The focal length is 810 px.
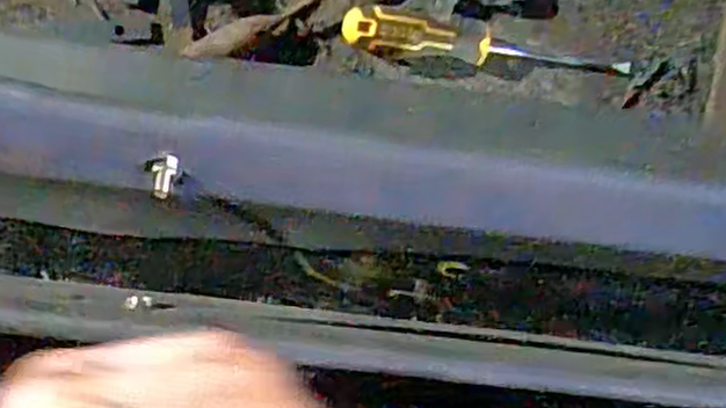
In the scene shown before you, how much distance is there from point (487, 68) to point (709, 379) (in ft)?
1.01

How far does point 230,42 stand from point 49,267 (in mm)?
285

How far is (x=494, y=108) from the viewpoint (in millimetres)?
660

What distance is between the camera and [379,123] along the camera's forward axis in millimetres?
640

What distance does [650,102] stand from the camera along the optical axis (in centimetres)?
68.2

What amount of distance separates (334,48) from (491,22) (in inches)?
4.61

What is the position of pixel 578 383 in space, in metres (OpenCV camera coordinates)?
(0.115, 0.099, 0.453)

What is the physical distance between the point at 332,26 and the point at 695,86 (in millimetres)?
287

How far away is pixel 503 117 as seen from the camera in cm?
66.4

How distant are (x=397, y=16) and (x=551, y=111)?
5.88 inches

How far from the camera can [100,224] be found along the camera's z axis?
14.32 inches

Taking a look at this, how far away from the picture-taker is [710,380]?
1.400 ft

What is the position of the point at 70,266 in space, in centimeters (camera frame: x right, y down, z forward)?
(-13.5, 2.8, 35.9)

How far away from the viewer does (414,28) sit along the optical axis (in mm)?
614

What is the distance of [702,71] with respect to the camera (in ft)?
2.24

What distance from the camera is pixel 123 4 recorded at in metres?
0.61

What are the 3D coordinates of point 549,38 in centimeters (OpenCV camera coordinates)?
(13.6, -12.1, 65.7)
